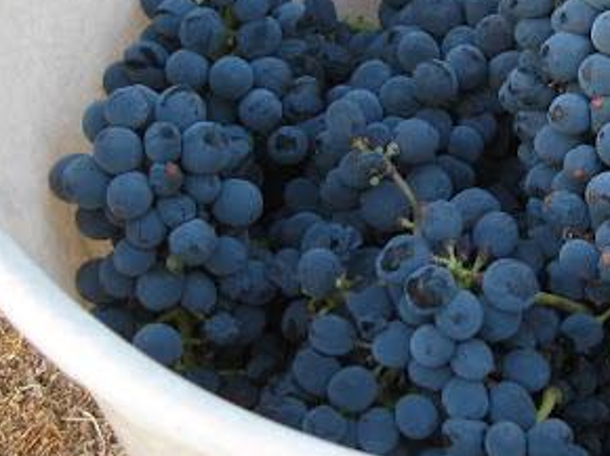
From where this photo was taken, how far away is the green stem near (404, 192)? (in millimeters) No need to be exact.
=> 438 mm
From where this photo was taken, how far away is point (478, 295)? (in millimeters) No need to be exact.
=> 404 mm
From where this photo was taken, how far away is point (571, 198)? (in millimeters) No need to be exact.
=> 421 mm
From where this photo was taken, how far away is point (568, 347)? (in millimeters) No need to be exact.
=> 425 mm
From where this photo was taken, how far away is point (211, 139)? (in millimeters) No need to be exact.
=> 429 mm
The green stem near (404, 192) is how far from point (571, 198)? (in millimeters) No need to be exact.
=> 45 mm
